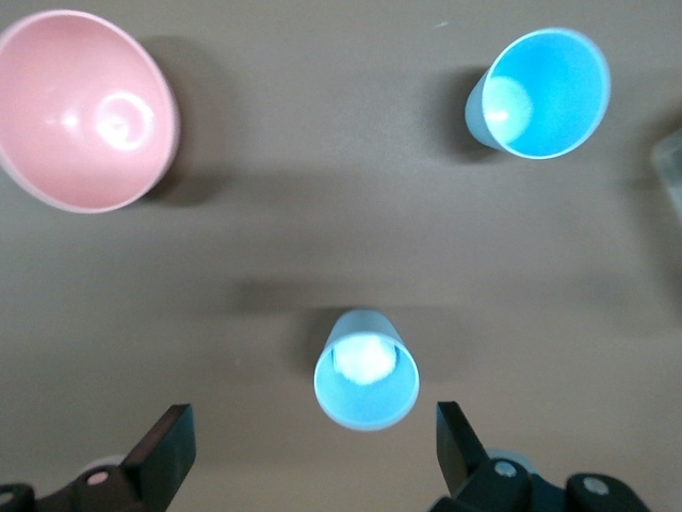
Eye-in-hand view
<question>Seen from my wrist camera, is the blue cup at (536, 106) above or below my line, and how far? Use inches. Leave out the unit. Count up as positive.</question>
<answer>6.2</answer>
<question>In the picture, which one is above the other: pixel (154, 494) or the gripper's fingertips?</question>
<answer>the gripper's fingertips</answer>
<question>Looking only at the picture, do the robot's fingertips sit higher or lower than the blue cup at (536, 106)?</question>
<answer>lower</answer>
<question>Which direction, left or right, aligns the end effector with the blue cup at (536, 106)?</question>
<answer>right</answer>
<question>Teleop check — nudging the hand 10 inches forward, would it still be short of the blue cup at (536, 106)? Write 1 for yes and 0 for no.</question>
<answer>0</answer>
